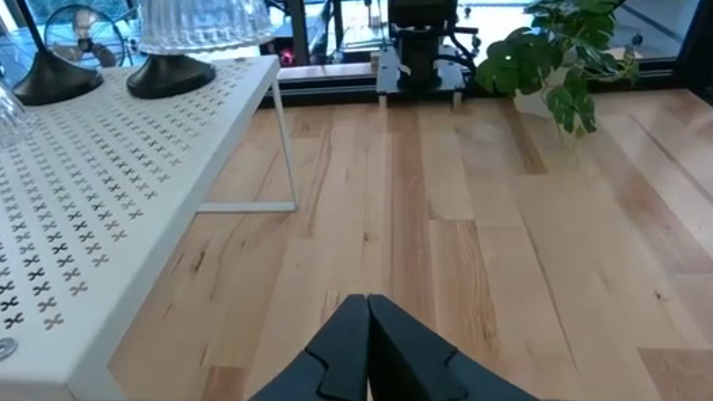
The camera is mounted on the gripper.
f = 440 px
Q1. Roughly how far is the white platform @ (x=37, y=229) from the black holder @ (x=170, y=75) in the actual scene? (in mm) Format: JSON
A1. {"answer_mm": 174}

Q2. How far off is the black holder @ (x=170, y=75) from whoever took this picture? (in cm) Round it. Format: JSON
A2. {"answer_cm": 33}

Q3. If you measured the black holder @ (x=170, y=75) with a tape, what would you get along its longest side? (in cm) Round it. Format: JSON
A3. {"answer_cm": 7}

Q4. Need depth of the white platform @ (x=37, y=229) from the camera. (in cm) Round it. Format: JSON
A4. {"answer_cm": 20}

